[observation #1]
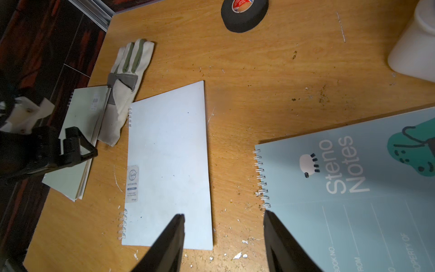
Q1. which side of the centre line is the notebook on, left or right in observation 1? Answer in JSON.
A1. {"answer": "right"}

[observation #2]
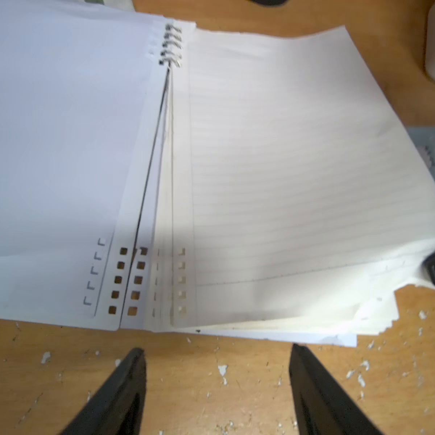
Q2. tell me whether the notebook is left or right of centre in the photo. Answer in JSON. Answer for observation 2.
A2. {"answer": "left"}

